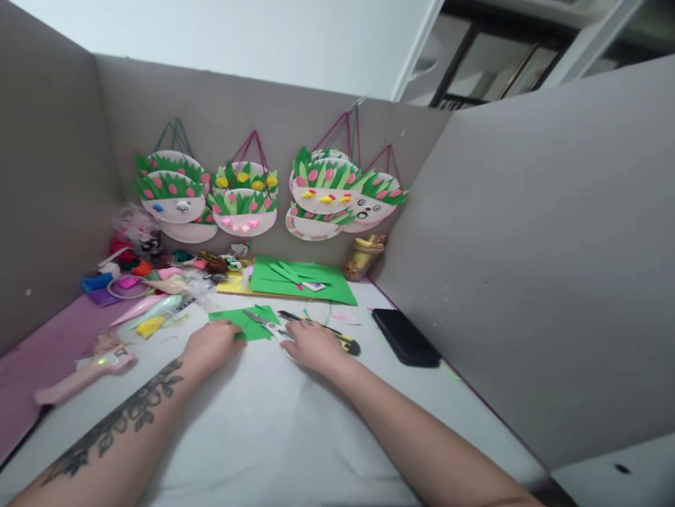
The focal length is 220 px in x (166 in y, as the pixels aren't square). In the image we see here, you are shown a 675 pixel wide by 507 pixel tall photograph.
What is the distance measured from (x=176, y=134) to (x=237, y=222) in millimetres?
296

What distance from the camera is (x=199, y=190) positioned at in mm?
477

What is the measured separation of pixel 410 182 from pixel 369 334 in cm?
53.1

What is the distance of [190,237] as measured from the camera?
0.570m

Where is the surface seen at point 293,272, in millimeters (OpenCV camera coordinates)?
(-128, 73, 649)

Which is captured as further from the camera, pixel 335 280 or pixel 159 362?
pixel 335 280

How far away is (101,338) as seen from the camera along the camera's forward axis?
0.276m

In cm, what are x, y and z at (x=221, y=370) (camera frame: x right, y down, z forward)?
(-16.9, 23.6, 29.8)

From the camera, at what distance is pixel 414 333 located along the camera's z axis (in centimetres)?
58.0

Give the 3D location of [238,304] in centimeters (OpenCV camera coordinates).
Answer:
(-22.8, 16.4, 48.6)

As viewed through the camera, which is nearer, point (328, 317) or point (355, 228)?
point (328, 317)

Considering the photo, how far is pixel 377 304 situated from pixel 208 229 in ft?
1.826

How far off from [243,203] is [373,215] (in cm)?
36.7

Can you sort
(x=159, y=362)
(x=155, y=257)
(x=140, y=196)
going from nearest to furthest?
(x=159, y=362) → (x=140, y=196) → (x=155, y=257)

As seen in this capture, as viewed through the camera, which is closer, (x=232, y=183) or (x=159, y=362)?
(x=159, y=362)

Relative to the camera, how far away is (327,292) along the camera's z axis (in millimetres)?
632

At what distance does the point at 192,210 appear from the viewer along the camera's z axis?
0.495 m

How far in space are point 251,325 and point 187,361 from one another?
0.181 m

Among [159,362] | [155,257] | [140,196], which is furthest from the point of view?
[155,257]

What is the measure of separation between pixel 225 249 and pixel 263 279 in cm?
18.7

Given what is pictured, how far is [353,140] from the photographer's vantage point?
1.752 ft

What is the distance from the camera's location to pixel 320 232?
65.2 cm

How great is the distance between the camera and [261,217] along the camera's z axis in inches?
22.59
